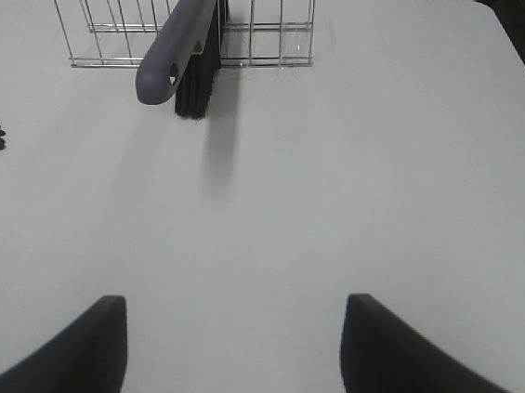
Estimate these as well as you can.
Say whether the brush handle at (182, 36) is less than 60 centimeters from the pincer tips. Yep
